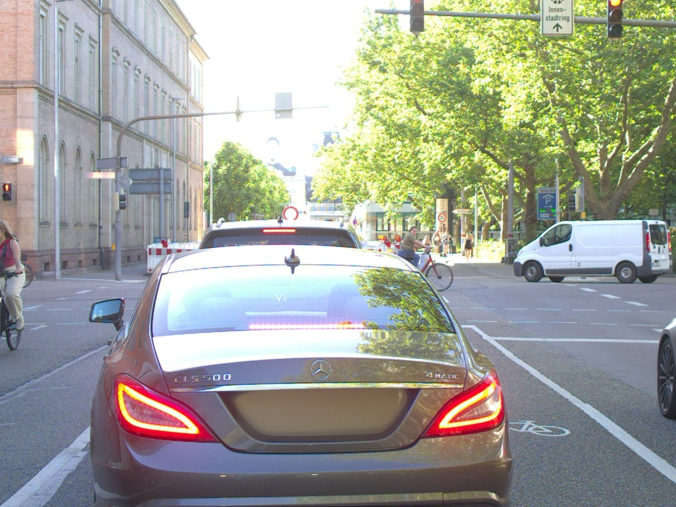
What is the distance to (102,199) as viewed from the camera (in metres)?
54.1

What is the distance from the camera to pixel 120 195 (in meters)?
56.8

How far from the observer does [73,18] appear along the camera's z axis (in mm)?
48575

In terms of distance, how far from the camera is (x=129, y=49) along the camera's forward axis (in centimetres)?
5879

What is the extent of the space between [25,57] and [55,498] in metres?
37.6

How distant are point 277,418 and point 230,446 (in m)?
0.21

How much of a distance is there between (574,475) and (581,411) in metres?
3.23

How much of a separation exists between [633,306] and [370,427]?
80.9 feet

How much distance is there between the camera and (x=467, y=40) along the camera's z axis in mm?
56789

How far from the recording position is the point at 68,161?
4457 cm

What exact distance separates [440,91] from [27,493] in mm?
64805

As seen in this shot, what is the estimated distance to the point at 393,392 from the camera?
5.76 meters

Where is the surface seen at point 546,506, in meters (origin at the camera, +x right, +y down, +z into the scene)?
(1.17, 1.41, 8.11)

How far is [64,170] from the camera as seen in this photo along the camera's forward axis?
47019mm

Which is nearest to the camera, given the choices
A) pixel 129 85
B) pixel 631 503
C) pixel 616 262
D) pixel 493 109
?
pixel 631 503

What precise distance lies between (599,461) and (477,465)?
4257 mm

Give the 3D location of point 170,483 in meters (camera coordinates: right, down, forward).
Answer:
(-0.66, 0.89, 5.67)

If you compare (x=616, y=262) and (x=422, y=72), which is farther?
(x=422, y=72)

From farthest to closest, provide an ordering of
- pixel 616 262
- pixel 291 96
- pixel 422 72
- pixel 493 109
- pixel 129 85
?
pixel 422 72, pixel 493 109, pixel 129 85, pixel 291 96, pixel 616 262

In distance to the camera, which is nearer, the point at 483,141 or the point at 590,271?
the point at 590,271

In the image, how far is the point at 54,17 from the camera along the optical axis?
46.4 metres

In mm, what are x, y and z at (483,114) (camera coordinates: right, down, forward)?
(6621, -6262, 65527)

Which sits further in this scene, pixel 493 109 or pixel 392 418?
pixel 493 109
